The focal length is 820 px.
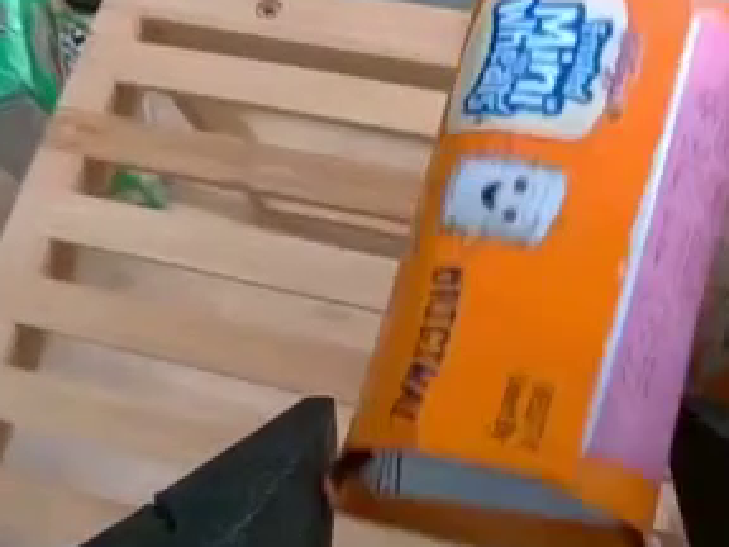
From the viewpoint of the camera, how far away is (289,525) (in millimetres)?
81

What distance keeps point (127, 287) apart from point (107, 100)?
0.062 meters

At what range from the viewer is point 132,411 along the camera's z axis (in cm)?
23.0

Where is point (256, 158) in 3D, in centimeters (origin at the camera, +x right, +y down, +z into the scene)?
(-3.1, -3.4, 24.8)

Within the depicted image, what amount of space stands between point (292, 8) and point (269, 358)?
0.114 m

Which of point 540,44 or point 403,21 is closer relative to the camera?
point 540,44

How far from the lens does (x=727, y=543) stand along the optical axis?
0.084 meters

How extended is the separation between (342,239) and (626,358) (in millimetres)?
155

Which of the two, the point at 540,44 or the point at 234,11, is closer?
the point at 540,44

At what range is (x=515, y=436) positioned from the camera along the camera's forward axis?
0.289 ft

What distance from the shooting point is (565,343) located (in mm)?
90

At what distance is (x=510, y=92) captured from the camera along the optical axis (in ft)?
0.333

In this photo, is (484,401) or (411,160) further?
(411,160)

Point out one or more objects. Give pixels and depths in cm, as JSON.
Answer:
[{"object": "small orange cardboard cereal box", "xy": [560, 251], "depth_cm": 9.4}]

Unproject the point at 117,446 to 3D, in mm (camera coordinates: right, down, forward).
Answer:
(-66, 47, 227)

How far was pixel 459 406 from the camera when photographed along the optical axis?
0.090m

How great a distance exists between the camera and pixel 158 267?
246mm

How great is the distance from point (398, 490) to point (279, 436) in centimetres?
1.7
